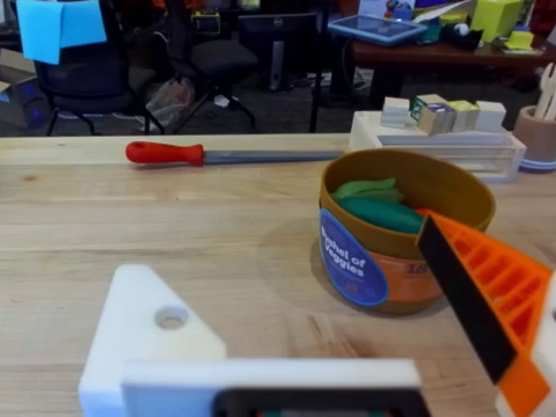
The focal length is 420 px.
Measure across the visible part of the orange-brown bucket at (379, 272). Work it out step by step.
Physical size ~ 15.5 cm
Edges: (407, 151), (407, 313)
Size in pixels = 313 - 151 = 162 px
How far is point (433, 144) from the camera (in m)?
0.542
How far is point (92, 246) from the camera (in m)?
0.451
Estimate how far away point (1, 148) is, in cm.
63.5
